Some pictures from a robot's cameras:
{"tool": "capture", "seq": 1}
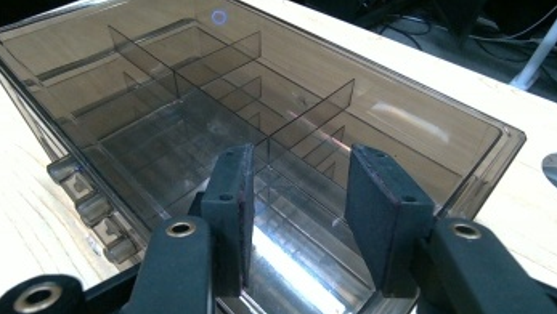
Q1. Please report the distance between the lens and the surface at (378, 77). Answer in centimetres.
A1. 17.6 centimetres

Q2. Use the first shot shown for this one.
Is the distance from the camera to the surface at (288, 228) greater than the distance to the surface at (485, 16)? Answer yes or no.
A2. no

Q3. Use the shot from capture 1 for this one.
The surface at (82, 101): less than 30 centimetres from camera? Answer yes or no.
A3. yes

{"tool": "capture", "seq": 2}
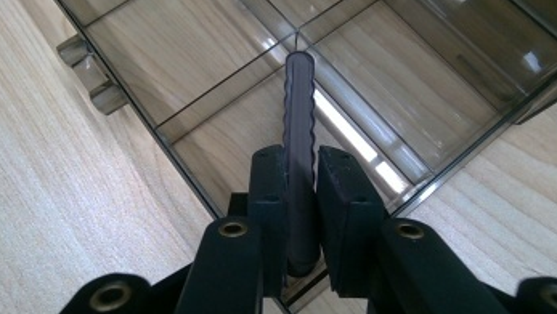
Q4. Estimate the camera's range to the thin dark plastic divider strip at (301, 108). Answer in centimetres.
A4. 10.8 centimetres

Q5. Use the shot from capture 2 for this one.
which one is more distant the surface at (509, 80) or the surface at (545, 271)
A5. the surface at (509, 80)

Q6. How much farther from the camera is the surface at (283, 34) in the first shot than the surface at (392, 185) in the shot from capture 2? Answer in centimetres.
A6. 7.2 centimetres

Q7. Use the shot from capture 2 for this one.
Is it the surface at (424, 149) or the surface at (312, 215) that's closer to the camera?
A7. the surface at (312, 215)

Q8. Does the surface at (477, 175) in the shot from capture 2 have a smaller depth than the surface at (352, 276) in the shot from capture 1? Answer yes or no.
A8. yes

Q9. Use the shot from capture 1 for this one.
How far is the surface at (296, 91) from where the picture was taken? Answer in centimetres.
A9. 22.2 centimetres

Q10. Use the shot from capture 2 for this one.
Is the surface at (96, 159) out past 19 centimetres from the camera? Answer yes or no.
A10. no

